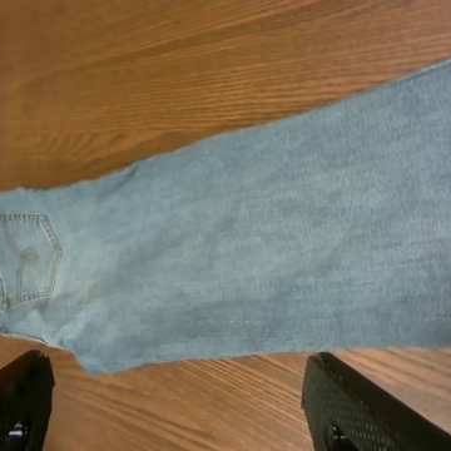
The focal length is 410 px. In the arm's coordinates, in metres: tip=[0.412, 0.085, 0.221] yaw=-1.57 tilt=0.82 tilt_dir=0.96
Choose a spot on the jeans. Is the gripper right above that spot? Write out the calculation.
Jeans: pixel (362, 224)
Going straight down, the gripper lands at: (408, 280)
Offset right in the image ~ -0.029 m
Offset up in the image ~ 0.037 m
Image right, in the arm's axes = (cos(yaw), sin(yaw)) = (cos(-1.57), sin(-1.57)) = (0.001, -1.000)
Image up, in the arm's axes = (-sin(yaw), cos(yaw)) = (1.000, 0.001)
Move = offset right * image right + offset up * image up = -0.029 * (0.001, -1.000) + 0.037 * (1.000, 0.001) = (0.037, 0.029) m
Goal = tip + move = (0.412, 0.085) + (0.037, 0.029) = (0.449, 0.114) m
Distance to move = sqrt(0.037**2 + 0.029**2) = 0.047 m
Lined up (within 0.02 m)? 0.047 >= 0.02, so no
